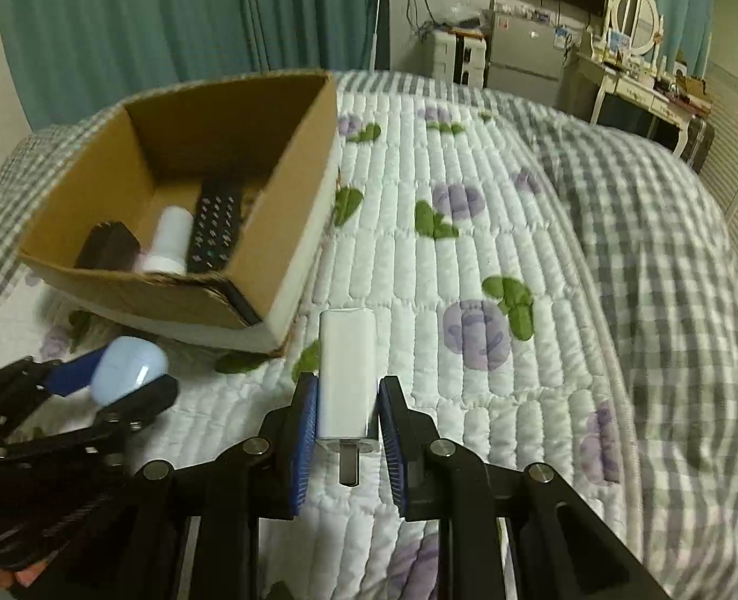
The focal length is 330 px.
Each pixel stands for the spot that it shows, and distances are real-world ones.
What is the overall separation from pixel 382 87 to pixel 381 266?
0.319 metres

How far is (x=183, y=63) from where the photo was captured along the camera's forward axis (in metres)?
1.093

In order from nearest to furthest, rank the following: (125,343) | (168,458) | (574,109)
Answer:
1. (125,343)
2. (168,458)
3. (574,109)

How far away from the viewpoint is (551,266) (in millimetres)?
203

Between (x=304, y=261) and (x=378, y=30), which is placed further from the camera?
(x=378, y=30)

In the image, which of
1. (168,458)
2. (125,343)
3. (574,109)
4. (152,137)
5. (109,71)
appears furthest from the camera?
(574,109)

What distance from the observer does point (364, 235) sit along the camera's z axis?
0.254 m

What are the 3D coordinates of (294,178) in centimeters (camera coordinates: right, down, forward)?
(-4.0, -6.6, 16.8)

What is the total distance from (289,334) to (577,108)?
6.998ft

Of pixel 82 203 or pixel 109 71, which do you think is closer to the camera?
pixel 82 203

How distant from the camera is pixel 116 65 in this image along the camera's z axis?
0.743 metres

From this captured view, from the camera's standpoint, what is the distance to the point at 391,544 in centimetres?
13.6

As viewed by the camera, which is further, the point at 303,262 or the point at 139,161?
the point at 139,161

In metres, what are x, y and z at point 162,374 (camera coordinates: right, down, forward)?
(-0.113, 0.041, 0.153)

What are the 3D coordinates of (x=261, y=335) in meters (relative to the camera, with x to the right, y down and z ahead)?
(-0.062, 0.021, 0.183)

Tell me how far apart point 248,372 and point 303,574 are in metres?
0.138

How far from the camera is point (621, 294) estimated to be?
0.166 m

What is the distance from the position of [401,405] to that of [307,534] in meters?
0.112

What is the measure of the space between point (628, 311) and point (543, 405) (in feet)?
0.270

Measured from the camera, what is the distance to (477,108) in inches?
14.68

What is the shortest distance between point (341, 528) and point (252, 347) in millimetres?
121

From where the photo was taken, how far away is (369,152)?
31.4 centimetres

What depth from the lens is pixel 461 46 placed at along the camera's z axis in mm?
1199
